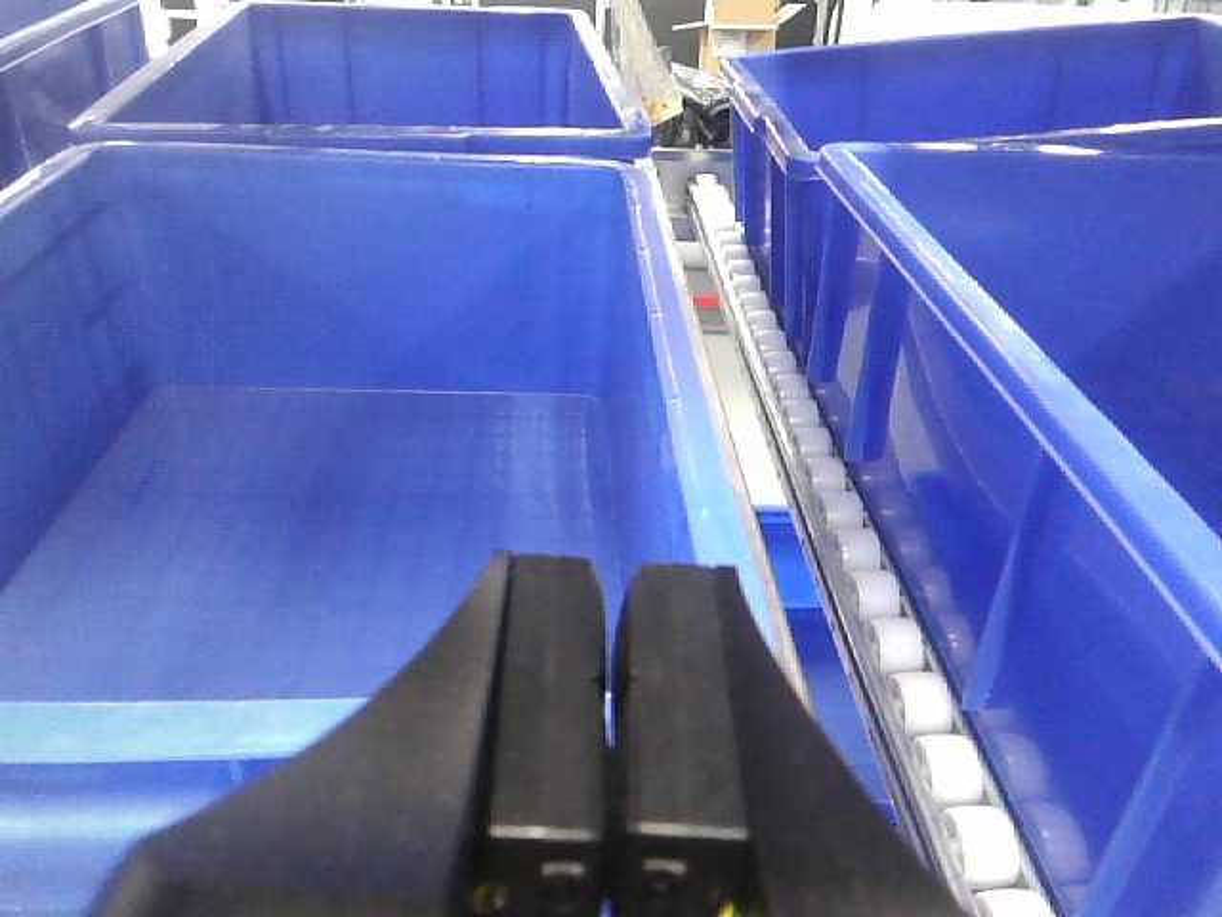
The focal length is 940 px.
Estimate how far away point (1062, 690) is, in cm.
33.9
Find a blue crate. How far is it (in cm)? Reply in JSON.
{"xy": [302, 75], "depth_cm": 98.2}
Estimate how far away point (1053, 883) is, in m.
0.353
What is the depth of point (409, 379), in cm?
61.3
